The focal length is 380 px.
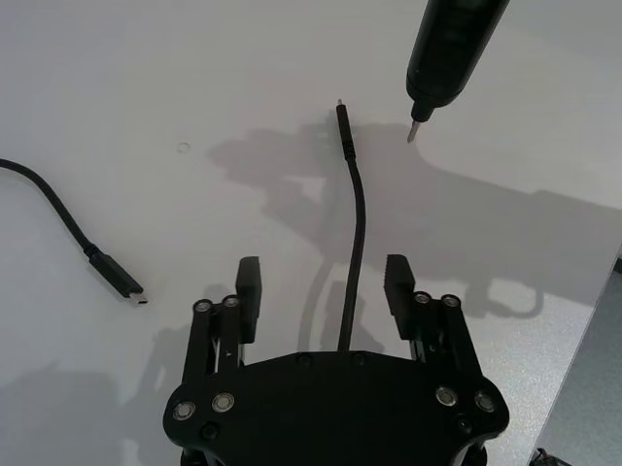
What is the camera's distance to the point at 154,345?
16.9 centimetres

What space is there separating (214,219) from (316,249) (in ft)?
0.186

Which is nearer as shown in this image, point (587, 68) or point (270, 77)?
point (270, 77)

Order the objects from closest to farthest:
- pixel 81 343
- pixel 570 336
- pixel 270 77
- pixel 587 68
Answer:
pixel 81 343
pixel 570 336
pixel 270 77
pixel 587 68

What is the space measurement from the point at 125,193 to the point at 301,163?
0.327ft

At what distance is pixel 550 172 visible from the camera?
0.865 feet

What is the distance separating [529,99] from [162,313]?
0.306 m

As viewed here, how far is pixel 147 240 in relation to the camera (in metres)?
0.192

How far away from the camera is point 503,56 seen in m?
0.322

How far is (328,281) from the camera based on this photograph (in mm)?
198

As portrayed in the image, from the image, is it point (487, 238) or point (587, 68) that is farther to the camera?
point (587, 68)

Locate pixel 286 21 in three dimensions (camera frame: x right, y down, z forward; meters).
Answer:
(-0.019, -0.167, 0.298)

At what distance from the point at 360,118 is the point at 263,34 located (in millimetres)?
103

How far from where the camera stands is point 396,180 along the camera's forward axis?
23.8 cm

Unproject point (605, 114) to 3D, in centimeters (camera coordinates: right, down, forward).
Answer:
(23.6, -9.6, 30.2)

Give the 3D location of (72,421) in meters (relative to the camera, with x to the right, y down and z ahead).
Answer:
(-0.095, 0.075, 0.151)

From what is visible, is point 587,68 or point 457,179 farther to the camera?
point 587,68

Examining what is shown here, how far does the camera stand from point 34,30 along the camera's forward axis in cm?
25.0

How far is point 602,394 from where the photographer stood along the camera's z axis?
3.316ft

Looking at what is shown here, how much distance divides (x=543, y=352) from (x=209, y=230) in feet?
0.612

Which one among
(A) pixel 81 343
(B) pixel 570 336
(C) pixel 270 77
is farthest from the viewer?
(C) pixel 270 77

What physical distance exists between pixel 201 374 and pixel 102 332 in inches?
3.02

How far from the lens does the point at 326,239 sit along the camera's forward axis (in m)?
0.209
